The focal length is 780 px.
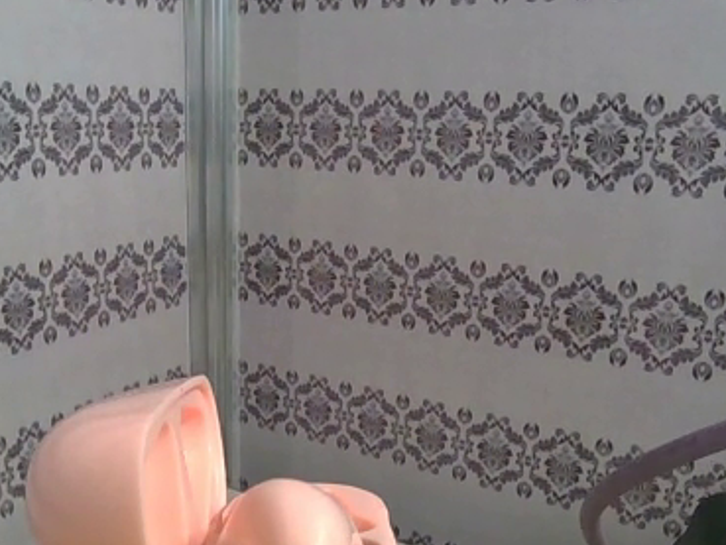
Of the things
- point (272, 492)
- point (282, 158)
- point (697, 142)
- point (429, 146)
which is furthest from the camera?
point (282, 158)

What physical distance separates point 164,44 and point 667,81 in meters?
0.414

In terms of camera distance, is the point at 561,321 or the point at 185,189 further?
the point at 185,189

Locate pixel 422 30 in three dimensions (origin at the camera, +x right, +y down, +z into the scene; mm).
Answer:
(46, -192, 646)

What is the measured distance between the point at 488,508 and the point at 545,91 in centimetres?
35.4

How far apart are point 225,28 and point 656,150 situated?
384 millimetres

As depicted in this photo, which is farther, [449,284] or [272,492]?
[449,284]

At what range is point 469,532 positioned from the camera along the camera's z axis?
2.286ft

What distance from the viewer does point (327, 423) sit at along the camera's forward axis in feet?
2.469

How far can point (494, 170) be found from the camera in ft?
2.087

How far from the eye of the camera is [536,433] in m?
0.655

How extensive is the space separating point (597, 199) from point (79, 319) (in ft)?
1.403

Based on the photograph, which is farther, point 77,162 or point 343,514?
point 77,162

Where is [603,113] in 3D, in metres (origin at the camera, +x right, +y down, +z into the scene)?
(0.174, -0.115, 0.593)

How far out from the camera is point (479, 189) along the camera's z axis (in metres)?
0.645

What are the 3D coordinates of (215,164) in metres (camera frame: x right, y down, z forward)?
(-0.140, -0.101, 0.737)

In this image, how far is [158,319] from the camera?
0.731 meters

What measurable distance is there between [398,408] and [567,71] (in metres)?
0.317

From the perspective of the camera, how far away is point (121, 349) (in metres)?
0.687

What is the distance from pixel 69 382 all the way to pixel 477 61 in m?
0.423

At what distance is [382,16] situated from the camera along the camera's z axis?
2.164 feet

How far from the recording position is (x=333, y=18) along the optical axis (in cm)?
68.0

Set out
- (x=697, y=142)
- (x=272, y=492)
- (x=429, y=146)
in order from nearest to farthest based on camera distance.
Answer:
(x=272, y=492), (x=697, y=142), (x=429, y=146)
